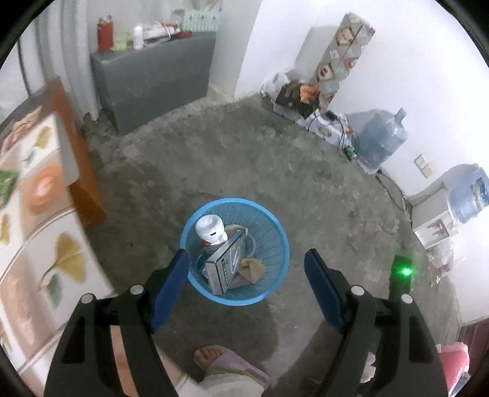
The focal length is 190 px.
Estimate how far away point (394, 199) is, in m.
1.00
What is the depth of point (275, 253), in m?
0.47
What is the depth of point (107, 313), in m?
0.06
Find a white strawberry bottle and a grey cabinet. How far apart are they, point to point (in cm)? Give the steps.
White strawberry bottle: pixel (210, 230), depth ≈ 37.4 cm
Grey cabinet: pixel (153, 77), depth ≈ 58.3 cm
Offset across the image ≈ 66.5 cm
Depth offset = 58.3 − 37.4 = 20.9 cm
Total distance = √(offset across the image² + depth offset²) = √(66.5² + 20.9²) = 69.7 cm
